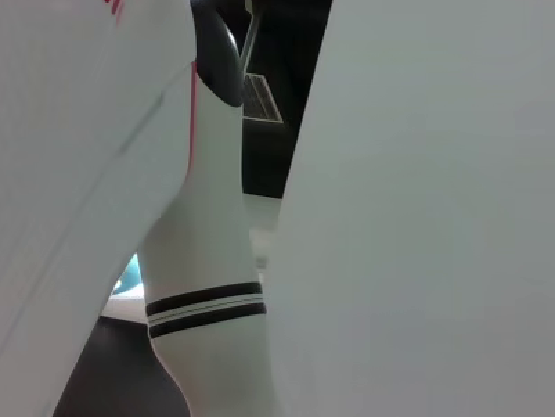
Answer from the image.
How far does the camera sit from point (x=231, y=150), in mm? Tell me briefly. The range from the camera to point (x=231, y=150) is 468 millimeters.
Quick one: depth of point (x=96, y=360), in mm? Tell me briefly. In this image, the depth of point (x=96, y=360) is roughly 5315 millimeters.
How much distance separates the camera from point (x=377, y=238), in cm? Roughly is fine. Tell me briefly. Relative to the camera, point (x=377, y=238) sits at a depth of 78 centimeters.
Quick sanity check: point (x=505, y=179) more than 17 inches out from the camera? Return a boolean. true
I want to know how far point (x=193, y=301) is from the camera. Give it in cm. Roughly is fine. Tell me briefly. The range from the camera to point (x=193, y=301) is 46 centimeters.
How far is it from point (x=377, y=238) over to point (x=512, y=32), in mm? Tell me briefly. The distance from point (x=377, y=238) to point (x=512, y=32) is 259 millimeters.
